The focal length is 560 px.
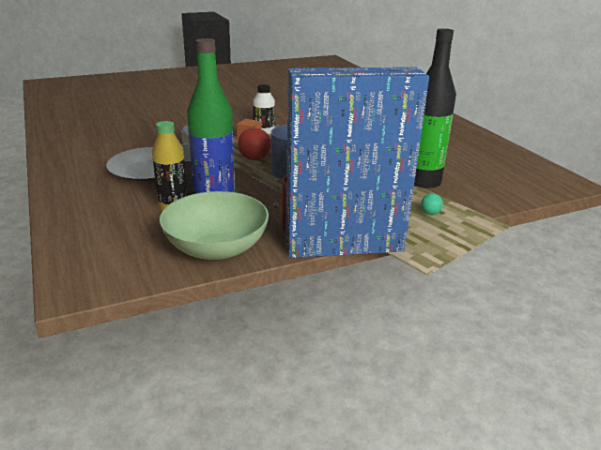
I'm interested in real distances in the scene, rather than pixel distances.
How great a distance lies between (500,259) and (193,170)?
6.395 feet

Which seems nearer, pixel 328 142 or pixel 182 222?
pixel 328 142

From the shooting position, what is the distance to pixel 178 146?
0.97m

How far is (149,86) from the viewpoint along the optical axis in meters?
1.69

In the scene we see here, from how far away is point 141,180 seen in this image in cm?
112.3

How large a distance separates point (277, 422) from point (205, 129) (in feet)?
3.65

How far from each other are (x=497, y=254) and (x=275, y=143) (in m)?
1.79

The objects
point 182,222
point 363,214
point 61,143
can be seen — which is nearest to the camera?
point 363,214

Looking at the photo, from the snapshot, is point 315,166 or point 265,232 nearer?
point 315,166

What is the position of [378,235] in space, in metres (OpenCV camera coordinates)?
(0.126, 0.017, 0.893)

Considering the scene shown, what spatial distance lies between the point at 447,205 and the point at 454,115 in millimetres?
554

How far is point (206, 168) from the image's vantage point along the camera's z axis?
95.8cm

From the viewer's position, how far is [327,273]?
242.5cm

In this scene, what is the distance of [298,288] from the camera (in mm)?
2325

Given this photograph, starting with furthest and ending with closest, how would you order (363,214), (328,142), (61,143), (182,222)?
1. (61,143)
2. (182,222)
3. (363,214)
4. (328,142)

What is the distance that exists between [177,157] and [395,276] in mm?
1616

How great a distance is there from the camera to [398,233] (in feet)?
2.94

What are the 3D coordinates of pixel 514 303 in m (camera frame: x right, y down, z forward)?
(0.873, 0.320, 2.273)

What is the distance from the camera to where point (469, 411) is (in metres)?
1.78

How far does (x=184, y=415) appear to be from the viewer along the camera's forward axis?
5.690 ft

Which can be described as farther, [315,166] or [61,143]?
[61,143]

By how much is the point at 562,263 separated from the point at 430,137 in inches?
70.01

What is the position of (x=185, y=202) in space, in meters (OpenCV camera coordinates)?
(-0.195, -0.037, 0.943)
